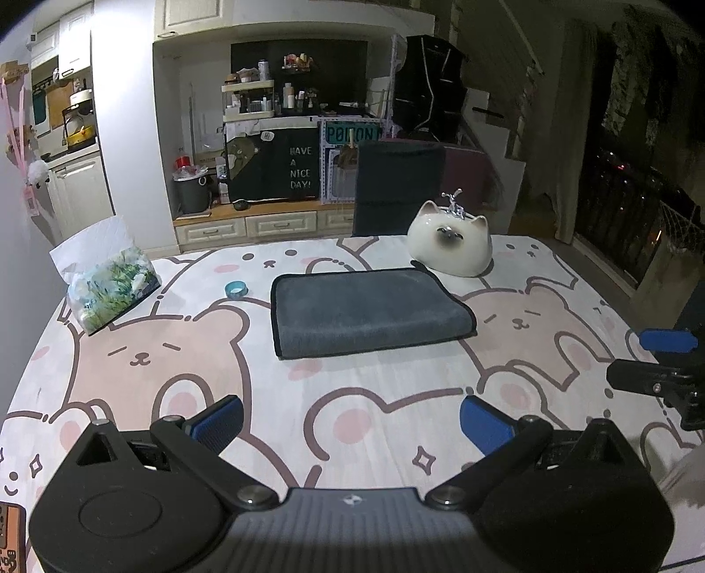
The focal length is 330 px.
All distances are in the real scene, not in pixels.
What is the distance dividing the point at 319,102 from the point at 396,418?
2.26 meters

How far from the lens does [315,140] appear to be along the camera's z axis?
6.187ft

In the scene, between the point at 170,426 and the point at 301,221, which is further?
the point at 301,221

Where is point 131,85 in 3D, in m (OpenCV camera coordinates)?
(-1.317, -1.412, 1.239)

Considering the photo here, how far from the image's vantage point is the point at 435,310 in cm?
51.3

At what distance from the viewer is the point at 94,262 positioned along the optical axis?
1.445 ft

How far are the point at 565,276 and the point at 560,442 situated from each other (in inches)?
29.64

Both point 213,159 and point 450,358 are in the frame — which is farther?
point 213,159

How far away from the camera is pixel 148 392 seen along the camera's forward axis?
38.0 cm

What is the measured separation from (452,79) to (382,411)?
2.13 meters

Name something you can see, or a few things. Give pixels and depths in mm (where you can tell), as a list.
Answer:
- small teal ring [236, 290]
- bear-patterned tablecloth [185, 353]: 440 mm
- grey towel [370, 311]: 514 mm

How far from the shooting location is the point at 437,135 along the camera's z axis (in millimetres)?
1877

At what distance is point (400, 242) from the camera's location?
0.72 metres

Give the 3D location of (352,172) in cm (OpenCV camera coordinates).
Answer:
(0.7, -98.2, 201.1)

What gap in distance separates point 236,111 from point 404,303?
6.234 ft

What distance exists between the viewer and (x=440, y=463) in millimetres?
340

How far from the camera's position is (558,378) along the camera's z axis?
43.5 centimetres

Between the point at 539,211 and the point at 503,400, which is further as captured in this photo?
the point at 539,211
